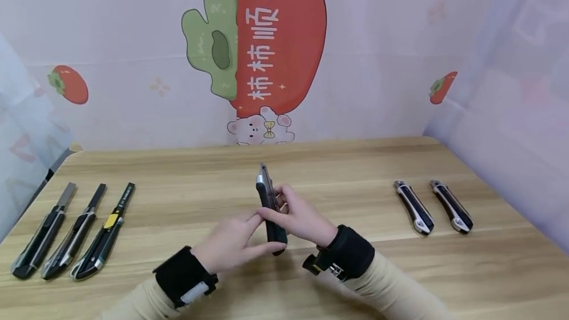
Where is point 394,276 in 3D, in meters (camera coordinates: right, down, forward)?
(0.136, 0.161, 0.336)

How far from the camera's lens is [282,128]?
0.717m

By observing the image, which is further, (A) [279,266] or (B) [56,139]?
(B) [56,139]

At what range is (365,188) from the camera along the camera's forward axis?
611 mm

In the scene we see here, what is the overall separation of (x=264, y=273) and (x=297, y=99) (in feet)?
1.443

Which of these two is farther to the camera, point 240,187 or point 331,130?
point 331,130

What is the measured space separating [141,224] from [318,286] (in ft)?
1.141

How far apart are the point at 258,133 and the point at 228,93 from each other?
0.152 metres

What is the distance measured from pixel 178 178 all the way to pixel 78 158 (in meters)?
0.262

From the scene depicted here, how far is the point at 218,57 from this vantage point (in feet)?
1.824

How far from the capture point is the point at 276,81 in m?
0.635

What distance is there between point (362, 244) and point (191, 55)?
0.510 meters

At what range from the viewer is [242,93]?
0.644 metres

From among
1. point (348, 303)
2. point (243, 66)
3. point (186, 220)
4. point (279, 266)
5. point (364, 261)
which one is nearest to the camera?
point (364, 261)

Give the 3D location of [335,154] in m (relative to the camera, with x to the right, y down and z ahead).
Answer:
(0.137, -0.015, 0.738)

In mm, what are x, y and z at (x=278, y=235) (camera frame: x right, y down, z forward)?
(-9, 124, 394)

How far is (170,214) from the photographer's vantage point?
52.9 cm

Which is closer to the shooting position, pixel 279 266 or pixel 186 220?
pixel 279 266

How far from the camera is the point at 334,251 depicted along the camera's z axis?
331mm

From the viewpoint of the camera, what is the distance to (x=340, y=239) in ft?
1.104

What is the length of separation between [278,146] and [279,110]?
10.9 centimetres

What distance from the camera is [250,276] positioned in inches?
16.77

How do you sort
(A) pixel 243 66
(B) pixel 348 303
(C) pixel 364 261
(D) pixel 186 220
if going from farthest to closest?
(A) pixel 243 66
(D) pixel 186 220
(B) pixel 348 303
(C) pixel 364 261
